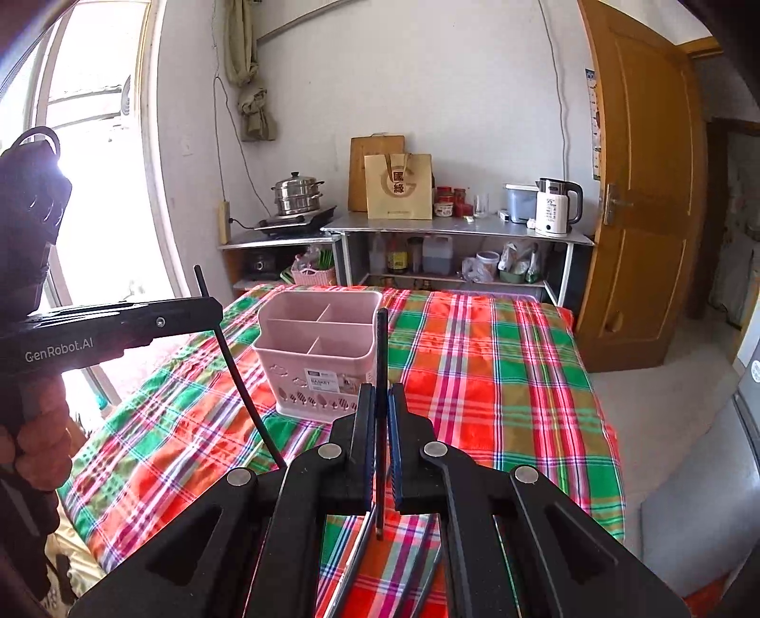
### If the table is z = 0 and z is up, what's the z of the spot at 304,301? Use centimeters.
12.1 cm

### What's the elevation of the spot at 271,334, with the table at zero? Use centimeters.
9.9 cm

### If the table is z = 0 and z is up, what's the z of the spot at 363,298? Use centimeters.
12.8 cm

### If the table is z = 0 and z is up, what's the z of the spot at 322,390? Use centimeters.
5.3 cm

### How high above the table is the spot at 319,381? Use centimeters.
6.8 cm

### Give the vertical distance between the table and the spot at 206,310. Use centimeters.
23.3 cm

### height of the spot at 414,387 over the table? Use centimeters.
0.0 cm

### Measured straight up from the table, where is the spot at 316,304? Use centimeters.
11.7 cm

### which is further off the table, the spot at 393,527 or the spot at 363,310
the spot at 363,310

